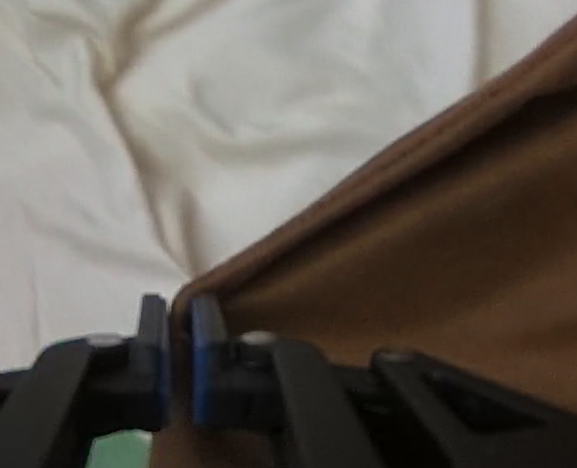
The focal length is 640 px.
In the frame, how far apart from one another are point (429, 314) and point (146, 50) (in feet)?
0.51

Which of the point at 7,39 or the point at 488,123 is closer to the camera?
the point at 488,123

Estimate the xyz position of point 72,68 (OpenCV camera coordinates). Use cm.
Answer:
(-8.4, -6.5, 22.9)

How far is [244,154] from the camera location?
23.0 centimetres

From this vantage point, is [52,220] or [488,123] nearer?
[488,123]

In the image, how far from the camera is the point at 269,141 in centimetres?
23.0

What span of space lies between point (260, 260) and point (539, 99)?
96 millimetres

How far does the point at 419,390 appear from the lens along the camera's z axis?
8.6 centimetres

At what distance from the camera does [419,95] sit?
231mm

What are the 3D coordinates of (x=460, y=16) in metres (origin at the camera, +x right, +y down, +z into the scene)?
(0.073, -0.086, 0.240)

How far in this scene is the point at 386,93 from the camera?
0.23 meters

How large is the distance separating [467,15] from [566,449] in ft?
0.68

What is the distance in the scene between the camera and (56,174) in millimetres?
223

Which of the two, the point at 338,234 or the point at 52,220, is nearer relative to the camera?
the point at 338,234

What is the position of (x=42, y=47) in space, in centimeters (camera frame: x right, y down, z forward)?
(-9.9, -7.5, 23.2)

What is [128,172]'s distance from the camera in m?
0.22

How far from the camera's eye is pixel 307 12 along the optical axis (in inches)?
9.72

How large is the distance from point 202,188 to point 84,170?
0.04m

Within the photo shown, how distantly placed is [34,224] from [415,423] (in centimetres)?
17.9

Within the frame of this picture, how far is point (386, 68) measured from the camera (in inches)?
9.32
